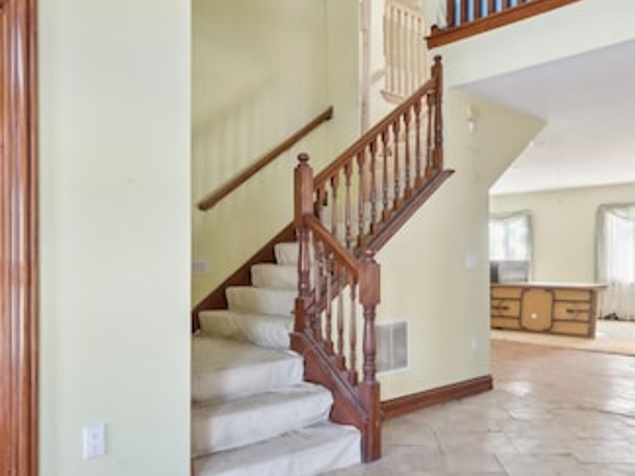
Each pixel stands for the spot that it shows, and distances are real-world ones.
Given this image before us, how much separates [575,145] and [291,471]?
5.23m

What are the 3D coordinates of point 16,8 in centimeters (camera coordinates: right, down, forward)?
(-102, -77, 209)

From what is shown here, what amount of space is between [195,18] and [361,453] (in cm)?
355

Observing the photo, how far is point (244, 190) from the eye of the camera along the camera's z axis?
4.76m

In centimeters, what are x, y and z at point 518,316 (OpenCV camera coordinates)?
(305, 119, 827)

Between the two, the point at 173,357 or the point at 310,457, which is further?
the point at 310,457

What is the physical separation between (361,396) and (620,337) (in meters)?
5.94

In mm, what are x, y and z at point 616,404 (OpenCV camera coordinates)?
(2278, 1268, 4059)

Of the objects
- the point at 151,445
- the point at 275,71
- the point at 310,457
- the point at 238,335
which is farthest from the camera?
the point at 275,71

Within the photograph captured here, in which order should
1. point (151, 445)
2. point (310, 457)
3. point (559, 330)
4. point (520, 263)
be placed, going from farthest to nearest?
point (520, 263)
point (559, 330)
point (310, 457)
point (151, 445)

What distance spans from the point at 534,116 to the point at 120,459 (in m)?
4.30

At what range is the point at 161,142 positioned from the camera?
7.82ft

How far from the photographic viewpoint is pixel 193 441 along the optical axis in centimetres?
271

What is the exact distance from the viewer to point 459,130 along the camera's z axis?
436 cm

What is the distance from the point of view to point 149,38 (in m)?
2.38

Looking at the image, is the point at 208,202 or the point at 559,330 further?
the point at 559,330

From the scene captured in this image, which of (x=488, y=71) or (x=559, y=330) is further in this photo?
(x=559, y=330)

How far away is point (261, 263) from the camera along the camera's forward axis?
181 inches

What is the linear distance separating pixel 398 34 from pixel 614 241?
635 cm

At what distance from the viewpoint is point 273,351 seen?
11.6ft

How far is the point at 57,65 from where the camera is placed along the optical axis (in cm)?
217

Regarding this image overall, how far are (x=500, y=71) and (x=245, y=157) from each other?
2130mm

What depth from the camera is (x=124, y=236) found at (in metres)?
2.26
